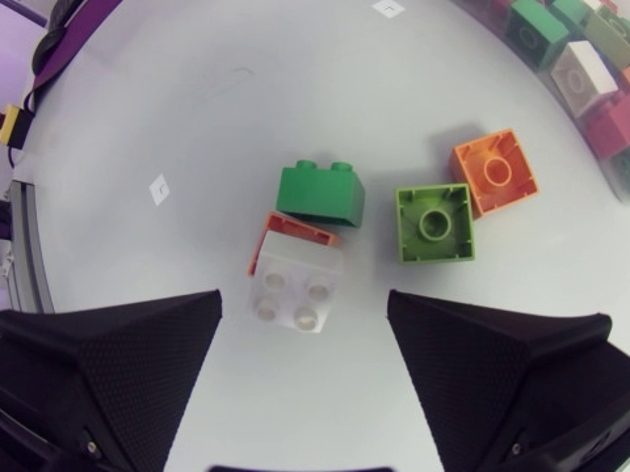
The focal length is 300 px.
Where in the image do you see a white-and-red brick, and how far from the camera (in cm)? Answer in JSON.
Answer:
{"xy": [293, 283], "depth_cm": 10.6}

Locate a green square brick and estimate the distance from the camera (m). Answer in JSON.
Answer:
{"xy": [435, 224], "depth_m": 0.119}

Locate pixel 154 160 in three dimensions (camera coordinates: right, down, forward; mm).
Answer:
(-117, -54, 190)

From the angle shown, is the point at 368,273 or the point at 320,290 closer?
the point at 320,290

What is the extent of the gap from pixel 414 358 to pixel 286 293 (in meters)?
0.051

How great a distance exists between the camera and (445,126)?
135mm

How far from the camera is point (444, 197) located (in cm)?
11.9

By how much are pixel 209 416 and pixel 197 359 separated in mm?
106

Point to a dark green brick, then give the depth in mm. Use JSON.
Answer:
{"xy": [320, 193], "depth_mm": 118}

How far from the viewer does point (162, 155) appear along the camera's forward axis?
18.8 centimetres

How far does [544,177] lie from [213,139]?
0.194 m

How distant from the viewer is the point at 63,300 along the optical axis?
22.0 cm

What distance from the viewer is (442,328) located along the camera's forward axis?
0.077m

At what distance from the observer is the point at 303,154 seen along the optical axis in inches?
6.14

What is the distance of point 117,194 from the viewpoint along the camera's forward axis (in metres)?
0.201

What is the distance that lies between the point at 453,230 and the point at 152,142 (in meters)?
0.207

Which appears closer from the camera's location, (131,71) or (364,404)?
(364,404)

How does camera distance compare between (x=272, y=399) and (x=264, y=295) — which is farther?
(x=272, y=399)

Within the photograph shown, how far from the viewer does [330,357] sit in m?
0.143

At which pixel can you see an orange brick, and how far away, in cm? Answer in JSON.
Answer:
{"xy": [494, 171], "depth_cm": 11.3}

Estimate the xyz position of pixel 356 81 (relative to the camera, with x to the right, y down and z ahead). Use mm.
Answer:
(24, -86, 151)
